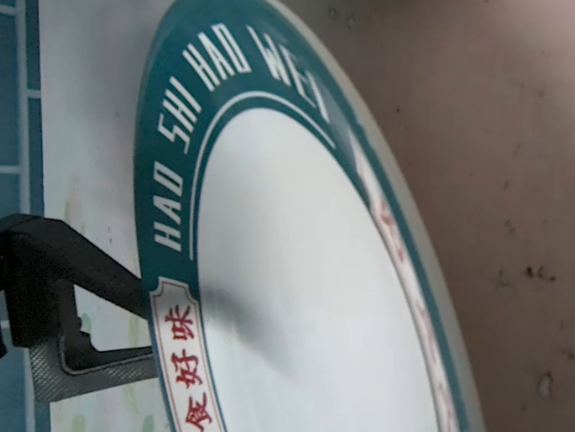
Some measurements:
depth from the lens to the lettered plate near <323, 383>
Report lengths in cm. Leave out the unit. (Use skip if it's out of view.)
15.3
